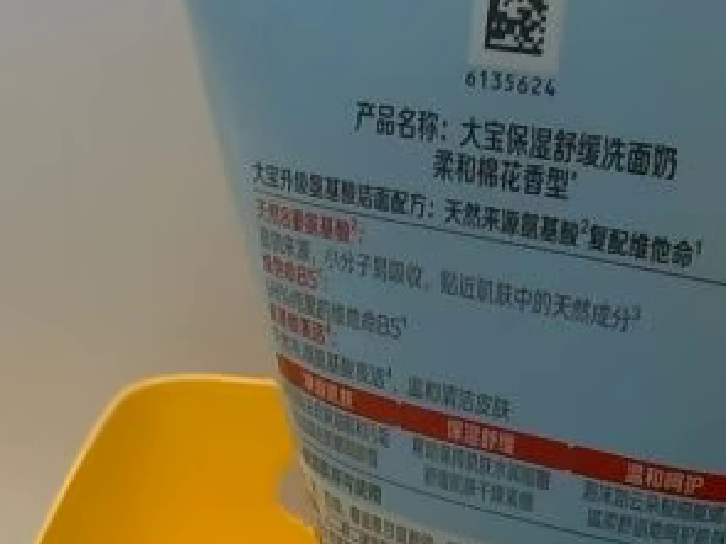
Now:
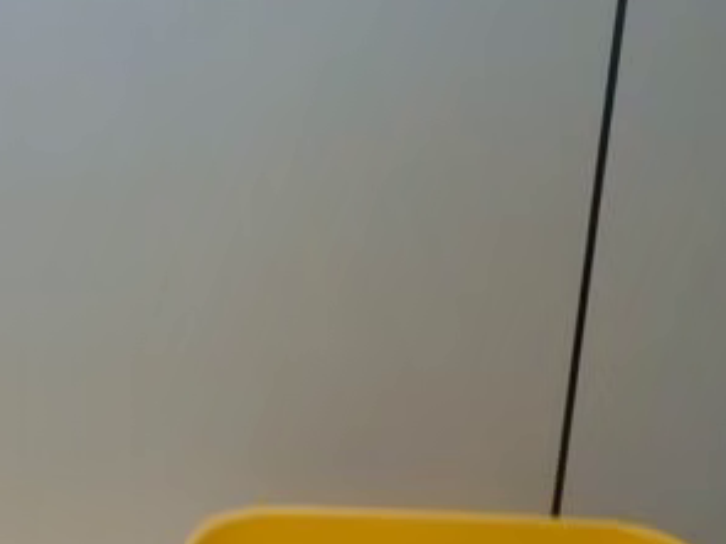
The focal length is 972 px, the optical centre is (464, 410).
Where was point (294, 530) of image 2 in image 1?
[222, 399]
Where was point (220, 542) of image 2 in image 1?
[141, 407]
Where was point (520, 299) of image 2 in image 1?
hidden
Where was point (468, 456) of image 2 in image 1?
hidden
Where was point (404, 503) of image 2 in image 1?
hidden
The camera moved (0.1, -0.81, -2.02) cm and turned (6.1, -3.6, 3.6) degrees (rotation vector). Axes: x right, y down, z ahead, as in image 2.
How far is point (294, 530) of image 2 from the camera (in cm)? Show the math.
Same point in image 1: (222, 399)
Lens distortion: small
Corrected for the turn = (222, 399) rotated by (-6.1, 3.6, -3.6) degrees = (288, 515)
Shift in y = 515 - 530 = -15 px
Pixels from centre = 515 - 410 = 105 px
Depth = (focal length * move down - pixels from centre * move ahead) / shift = (972 * (-0.81) - 105 * (-2.02)) / (-15) = (-787.32 - (-212.1)) / (-15) = -575.22 / (-15) = 38.3 cm
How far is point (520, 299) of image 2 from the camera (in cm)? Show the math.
Same point in image 1: hidden, so can't triangulate
Depth by eye ~ 41.6 cm
